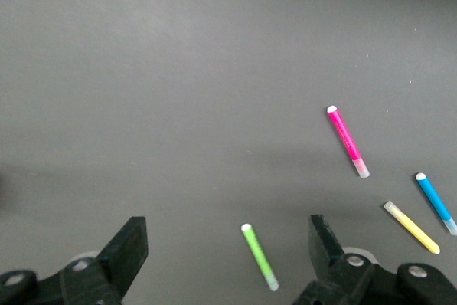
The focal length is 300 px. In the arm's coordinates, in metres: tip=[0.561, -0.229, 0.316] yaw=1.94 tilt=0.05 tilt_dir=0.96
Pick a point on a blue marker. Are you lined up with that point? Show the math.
Blue marker: at (424, 182)
Spot straight below the gripper: (235, 137)
Offset right in the image ≈ 0.310 m
Offset up in the image ≈ -0.082 m
Image right, in the arm's axes = (cos(yaw), sin(yaw)) = (cos(1.94), sin(1.94)) = (-0.361, 0.933)
Image up, in the arm's axes = (-sin(yaw), cos(yaw)) = (-0.933, -0.361)
Move = offset right × image right + offset up × image up = 0.310 × (-0.361, 0.933) + (-0.082) × (-0.933, -0.361) = (-0.035, 0.319) m
Target = tip + move = (0.561, -0.229) + (-0.035, 0.319) = (0.526, 0.090) m
Distance to move = √((-0.035)² + 0.319²) = 0.321 m
Lined up (within 0.02 m)? 0.321 ≥ 0.02, so no
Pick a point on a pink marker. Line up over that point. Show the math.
Pink marker: at (335, 117)
Spot straight below the gripper: (235, 137)
Offset right in the image ≈ 0.158 m
Offset up in the image ≈ 0.030 m
Image right, in the arm's axes = (cos(yaw), sin(yaw)) = (cos(1.94), sin(1.94)) = (-0.361, 0.933)
Image up, in the arm's axes = (-sin(yaw), cos(yaw)) = (-0.933, -0.361)
Move = offset right × image right + offset up × image up = 0.158 × (-0.361, 0.933) + 0.030 × (-0.933, -0.361) = (-0.085, 0.137) m
Target = tip + move = (0.561, -0.229) + (-0.085, 0.137) = (0.476, -0.092) m
Distance to move = √((-0.085)² + 0.137²) = 0.161 m
Lined up before the move (within 0.02 m)? 0.161 ≥ 0.02, so no
